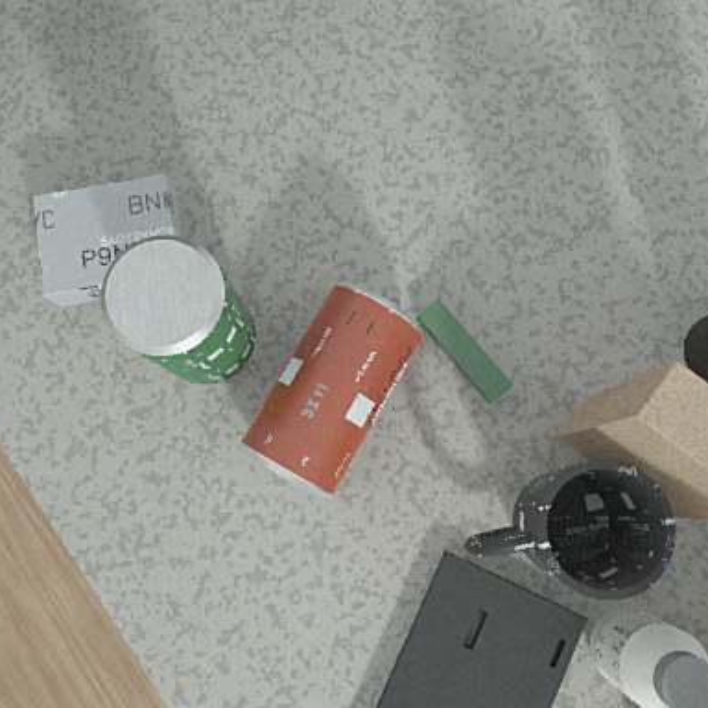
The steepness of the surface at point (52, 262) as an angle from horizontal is 0°.
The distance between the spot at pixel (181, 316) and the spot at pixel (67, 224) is 15.9 cm.
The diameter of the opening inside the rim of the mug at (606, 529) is 6.4 cm.
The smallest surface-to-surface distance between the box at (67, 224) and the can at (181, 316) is 0.6 cm.
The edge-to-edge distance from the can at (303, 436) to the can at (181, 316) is 2.9 cm.
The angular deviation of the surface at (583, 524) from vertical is 90°.
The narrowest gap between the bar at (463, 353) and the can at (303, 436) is 1.0 cm.
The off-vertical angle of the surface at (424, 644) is 90°.
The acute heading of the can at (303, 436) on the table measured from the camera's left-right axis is 60°.
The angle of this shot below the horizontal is 80°.
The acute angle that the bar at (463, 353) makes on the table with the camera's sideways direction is 51°.
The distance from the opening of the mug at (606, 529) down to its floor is 9.0 cm.
